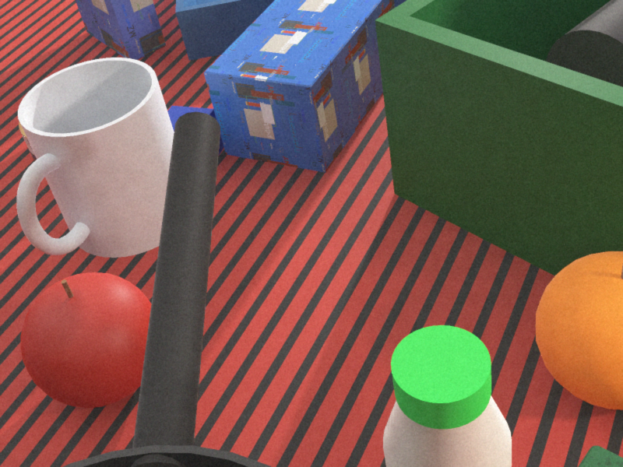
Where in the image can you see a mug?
(100, 162)

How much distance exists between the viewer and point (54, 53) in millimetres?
739

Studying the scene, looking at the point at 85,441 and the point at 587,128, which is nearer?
the point at 587,128

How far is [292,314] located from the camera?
46.3cm

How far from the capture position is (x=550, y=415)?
0.391 m

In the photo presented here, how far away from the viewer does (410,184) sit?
508 mm

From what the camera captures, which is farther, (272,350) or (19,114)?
(19,114)

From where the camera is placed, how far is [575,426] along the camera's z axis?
1.260 ft

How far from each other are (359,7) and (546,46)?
127 millimetres

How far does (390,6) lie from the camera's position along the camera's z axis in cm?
59.4

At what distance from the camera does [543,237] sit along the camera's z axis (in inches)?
17.47

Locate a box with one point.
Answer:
(298, 81)

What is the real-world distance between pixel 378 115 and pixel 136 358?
0.882 feet

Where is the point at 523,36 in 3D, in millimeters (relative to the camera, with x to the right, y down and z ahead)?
(134, -124, 531)

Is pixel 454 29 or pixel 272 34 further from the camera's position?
pixel 272 34

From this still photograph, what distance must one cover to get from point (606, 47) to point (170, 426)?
0.315 meters

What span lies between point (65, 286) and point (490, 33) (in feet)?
0.938

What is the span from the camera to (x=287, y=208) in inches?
20.94

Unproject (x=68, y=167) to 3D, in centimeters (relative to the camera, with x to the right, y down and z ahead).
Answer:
(-13.8, -3.7, 47.7)
